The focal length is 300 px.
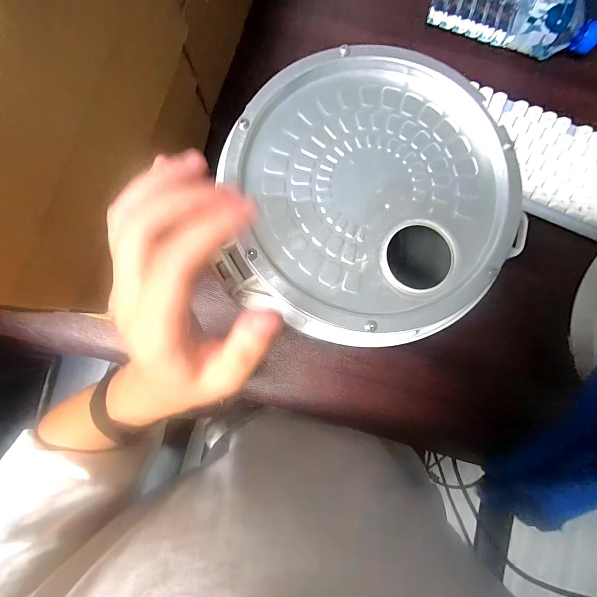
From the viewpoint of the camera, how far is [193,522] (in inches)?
8.03

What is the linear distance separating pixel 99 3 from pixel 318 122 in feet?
0.49

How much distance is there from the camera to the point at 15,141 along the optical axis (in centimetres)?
16.3

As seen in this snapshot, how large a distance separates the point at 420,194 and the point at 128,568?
292 millimetres

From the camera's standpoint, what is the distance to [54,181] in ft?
0.62

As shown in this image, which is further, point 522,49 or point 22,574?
point 522,49

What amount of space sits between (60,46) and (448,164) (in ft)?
0.79

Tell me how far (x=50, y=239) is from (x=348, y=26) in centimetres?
46.8

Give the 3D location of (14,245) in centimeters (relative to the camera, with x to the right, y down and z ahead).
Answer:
(-16.8, -3.1, 18.0)

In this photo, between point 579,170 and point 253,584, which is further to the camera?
point 579,170

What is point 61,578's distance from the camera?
18.3 centimetres

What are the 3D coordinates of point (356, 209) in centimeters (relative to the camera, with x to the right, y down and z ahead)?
(3.7, -5.8, 19.7)

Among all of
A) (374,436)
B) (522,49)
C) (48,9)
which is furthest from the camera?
(522,49)

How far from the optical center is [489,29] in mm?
415

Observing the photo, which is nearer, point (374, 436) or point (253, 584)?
point (253, 584)

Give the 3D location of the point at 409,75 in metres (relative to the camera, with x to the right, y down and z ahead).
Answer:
(0.075, -0.150, 0.204)

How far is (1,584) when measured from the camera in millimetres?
173

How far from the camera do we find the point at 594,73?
428 mm

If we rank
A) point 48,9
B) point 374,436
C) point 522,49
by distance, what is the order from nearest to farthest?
point 48,9 < point 374,436 < point 522,49

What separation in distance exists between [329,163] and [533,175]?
1.110ft

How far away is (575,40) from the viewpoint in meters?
0.39

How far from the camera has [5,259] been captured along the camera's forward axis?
177mm

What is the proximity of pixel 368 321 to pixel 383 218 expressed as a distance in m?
0.07
